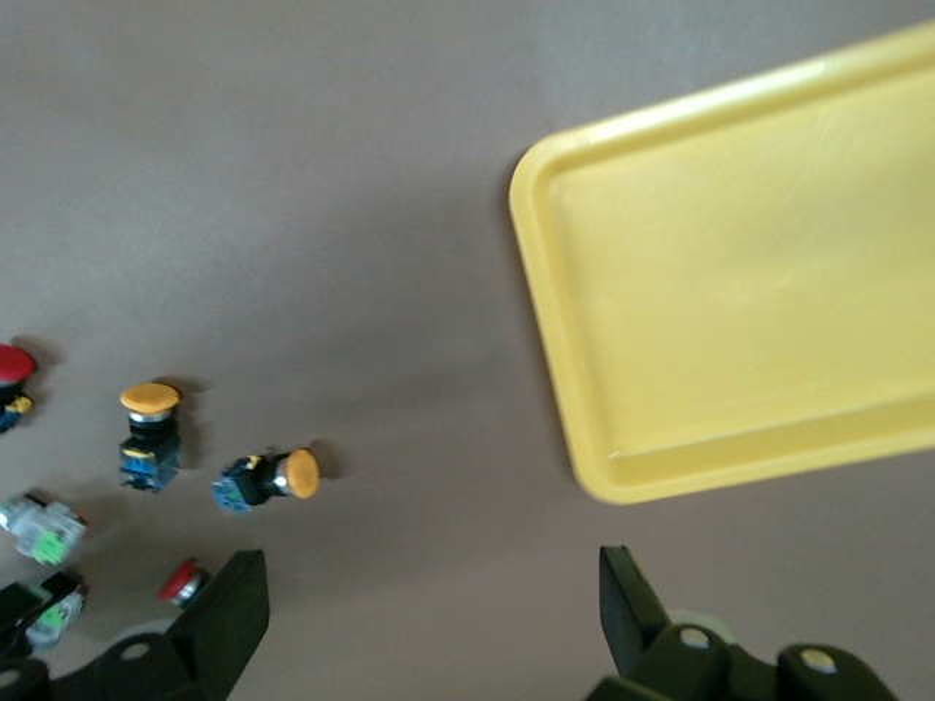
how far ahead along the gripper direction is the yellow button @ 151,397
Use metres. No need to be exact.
0.26 m.

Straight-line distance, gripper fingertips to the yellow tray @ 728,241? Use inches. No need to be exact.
Looks like 12 in.

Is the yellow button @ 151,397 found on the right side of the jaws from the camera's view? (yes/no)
no

